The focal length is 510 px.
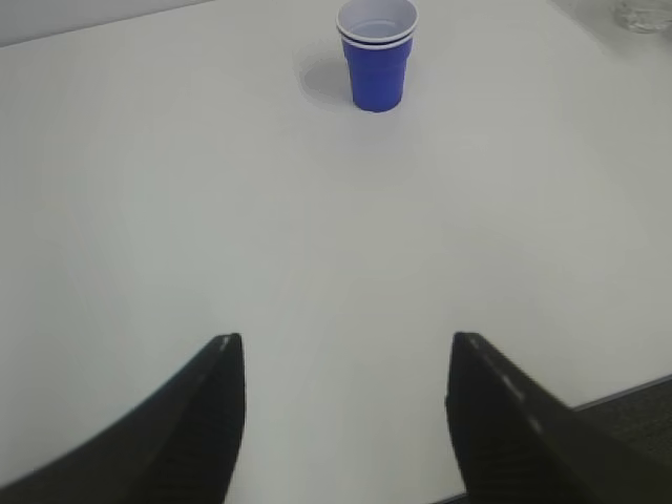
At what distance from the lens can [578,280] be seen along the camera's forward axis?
38.4 centimetres

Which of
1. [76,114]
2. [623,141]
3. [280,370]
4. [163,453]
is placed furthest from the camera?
[76,114]

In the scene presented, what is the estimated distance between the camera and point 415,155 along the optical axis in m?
0.469

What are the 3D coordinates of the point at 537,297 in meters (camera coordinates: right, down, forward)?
(0.147, 0.046, 0.379)

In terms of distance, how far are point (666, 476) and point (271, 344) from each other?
321 mm

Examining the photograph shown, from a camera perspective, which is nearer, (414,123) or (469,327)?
(469,327)

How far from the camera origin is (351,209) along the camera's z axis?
0.438 m

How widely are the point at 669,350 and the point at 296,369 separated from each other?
0.252 metres

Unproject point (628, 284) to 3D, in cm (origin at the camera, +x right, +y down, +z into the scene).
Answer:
(21.3, 3.6, 38.0)

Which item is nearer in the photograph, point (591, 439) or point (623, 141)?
point (591, 439)

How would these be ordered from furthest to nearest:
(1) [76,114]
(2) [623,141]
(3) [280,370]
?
(1) [76,114] → (2) [623,141] → (3) [280,370]

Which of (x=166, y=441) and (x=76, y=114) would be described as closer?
(x=166, y=441)

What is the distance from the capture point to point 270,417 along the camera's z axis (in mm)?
342

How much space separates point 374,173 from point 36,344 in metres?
0.299

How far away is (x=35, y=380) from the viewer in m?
0.368

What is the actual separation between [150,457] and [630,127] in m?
0.510

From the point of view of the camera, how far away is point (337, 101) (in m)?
0.520

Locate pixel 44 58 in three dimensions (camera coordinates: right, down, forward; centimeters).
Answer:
(-33.1, -20.1, 59.2)

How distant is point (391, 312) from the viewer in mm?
380

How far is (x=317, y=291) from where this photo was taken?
394 mm

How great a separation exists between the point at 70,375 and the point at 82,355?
0.050ft

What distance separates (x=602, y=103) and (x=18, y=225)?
539 millimetres

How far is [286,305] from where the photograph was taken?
389 mm
